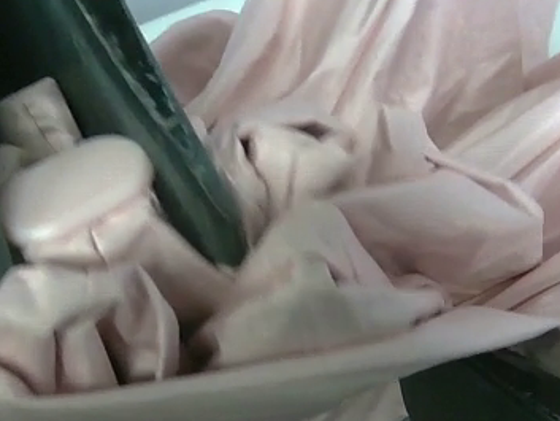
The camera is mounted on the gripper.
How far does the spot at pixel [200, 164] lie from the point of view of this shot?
4 inches
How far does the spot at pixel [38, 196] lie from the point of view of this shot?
3 inches
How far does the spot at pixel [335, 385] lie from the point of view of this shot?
3 inches
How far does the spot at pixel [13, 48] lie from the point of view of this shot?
4 inches
